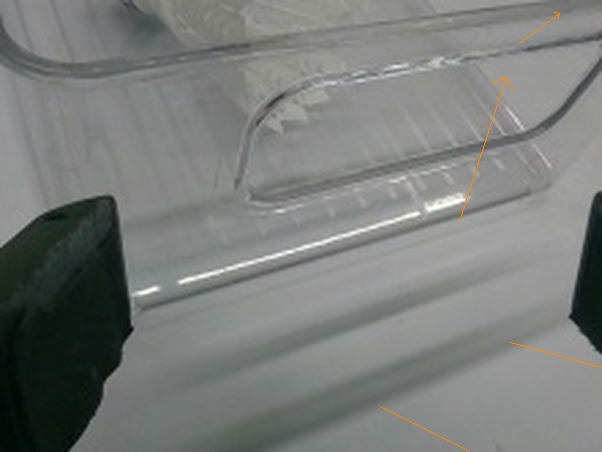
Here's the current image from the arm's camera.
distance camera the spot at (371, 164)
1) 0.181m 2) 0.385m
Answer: 1
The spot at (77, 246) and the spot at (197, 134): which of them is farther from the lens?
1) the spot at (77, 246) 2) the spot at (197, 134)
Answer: 2
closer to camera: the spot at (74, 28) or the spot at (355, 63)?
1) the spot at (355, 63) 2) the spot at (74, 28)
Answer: 1
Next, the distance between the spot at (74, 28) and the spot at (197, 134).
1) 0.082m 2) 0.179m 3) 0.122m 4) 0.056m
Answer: 4
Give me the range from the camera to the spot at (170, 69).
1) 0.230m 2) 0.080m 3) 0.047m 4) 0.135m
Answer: 2
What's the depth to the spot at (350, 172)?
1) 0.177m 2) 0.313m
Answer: 1
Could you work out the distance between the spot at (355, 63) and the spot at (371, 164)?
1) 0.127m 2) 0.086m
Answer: 2
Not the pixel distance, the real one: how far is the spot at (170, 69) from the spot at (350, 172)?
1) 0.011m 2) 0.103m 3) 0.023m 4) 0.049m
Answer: 2
